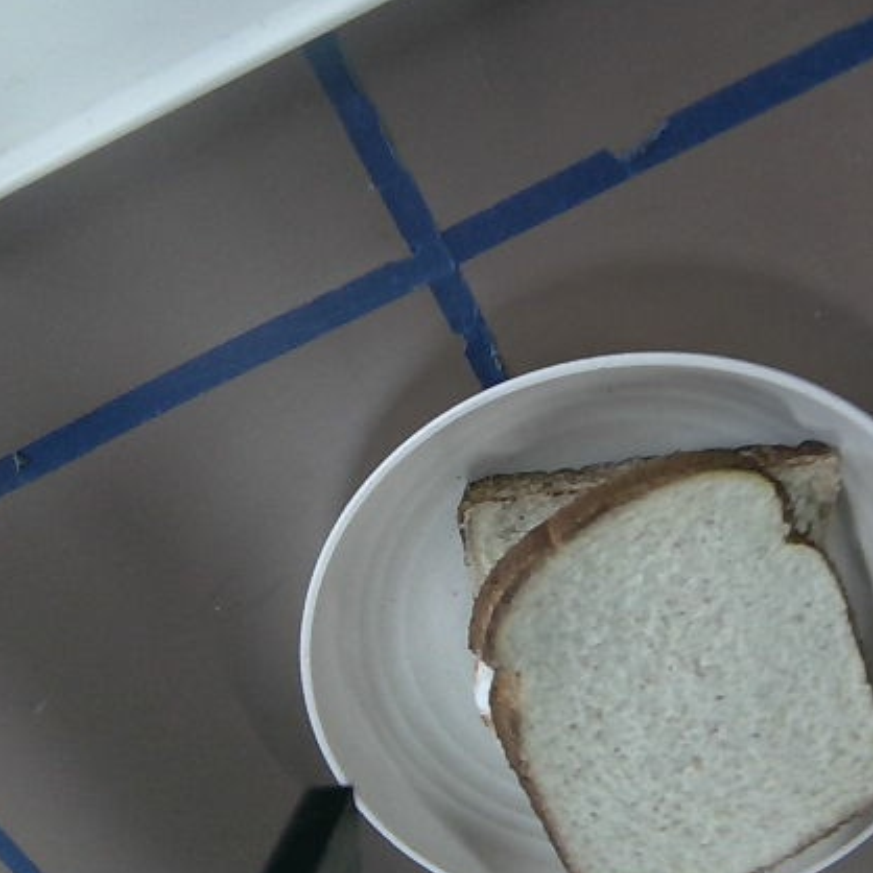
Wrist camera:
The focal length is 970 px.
Question: the plate near <387, 663> or the bread near <688, 721> closer to fingers
Answer: the bread

